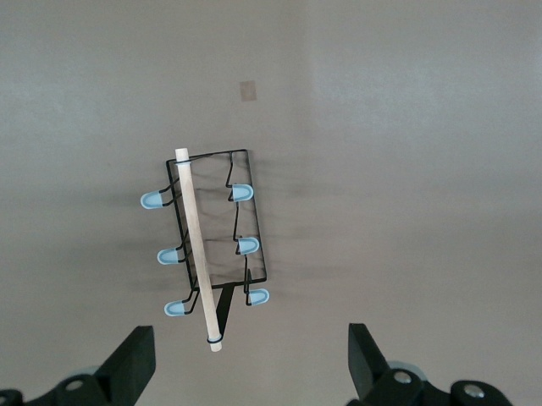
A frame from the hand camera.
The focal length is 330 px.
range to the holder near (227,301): 50.5 centimetres
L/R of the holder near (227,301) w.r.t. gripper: Left
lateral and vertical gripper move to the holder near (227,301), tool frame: Left: 6.2 centimetres / down: 11.4 centimetres
